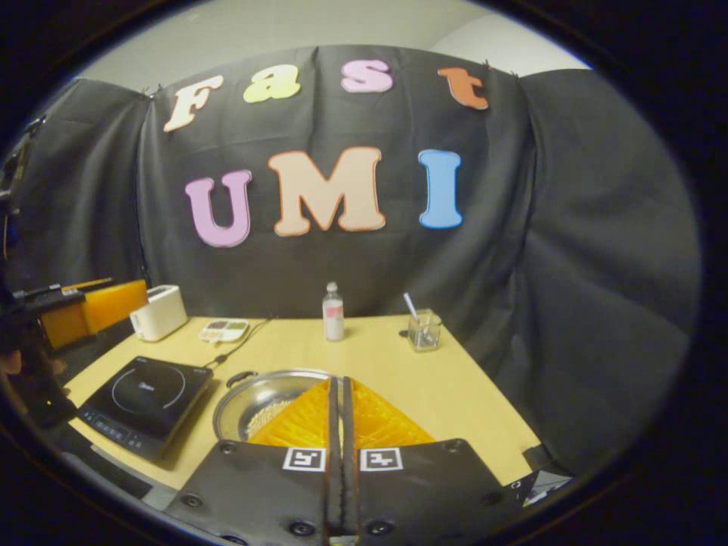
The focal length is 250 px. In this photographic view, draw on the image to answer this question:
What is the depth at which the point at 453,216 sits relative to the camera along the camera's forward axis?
0.81 meters

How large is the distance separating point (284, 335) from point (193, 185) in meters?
0.70

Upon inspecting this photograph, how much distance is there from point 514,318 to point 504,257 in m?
0.29

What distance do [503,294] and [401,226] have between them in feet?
1.78

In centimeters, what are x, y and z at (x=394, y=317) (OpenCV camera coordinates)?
(11.6, 18.5, 88.6)

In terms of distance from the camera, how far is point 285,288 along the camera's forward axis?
32.70 inches

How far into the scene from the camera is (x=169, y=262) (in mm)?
742

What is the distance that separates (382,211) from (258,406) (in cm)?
71.9

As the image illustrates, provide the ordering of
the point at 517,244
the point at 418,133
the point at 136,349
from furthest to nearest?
1. the point at 517,244
2. the point at 418,133
3. the point at 136,349

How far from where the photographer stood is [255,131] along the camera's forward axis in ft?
2.16

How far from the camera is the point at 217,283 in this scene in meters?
0.79

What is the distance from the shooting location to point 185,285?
2.548ft

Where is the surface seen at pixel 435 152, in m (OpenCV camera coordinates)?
(0.264, -0.481, 0.746)

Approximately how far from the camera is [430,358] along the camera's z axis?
0.60 m

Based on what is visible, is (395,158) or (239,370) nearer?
(239,370)

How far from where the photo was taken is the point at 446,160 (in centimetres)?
75.6

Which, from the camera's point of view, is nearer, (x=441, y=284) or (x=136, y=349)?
(x=136, y=349)

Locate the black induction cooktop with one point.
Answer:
(145, 394)
